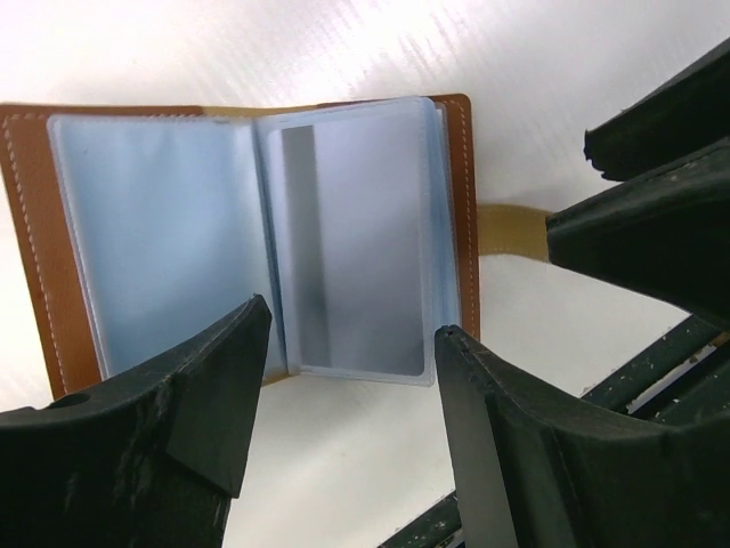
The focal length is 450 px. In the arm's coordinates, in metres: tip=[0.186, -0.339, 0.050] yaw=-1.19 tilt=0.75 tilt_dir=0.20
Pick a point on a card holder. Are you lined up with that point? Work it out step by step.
Card holder: pixel (245, 234)
Spot straight below the gripper: (346, 330)
Gap right in the picture ≈ -0.034 m
Gap up in the picture ≈ 0.033 m
Picture right, in the arm's axes = (cos(yaw), sin(yaw)) = (cos(-1.19), sin(-1.19)) = (0.372, -0.928)
Picture up, in the arm's axes = (-sin(yaw), cos(yaw)) = (0.928, 0.372)
Move = gap right · picture right + gap up · picture up = -0.034 · (0.372, -0.928) + 0.033 · (0.928, 0.372) = (0.018, 0.044) m
New position = tip + move = (0.186, -0.339) + (0.018, 0.044) = (0.204, -0.295) m
Distance to move = √(0.018² + 0.044²) = 0.048 m
Lined up (within 0.02 m)? 0.048 ≥ 0.02, so no
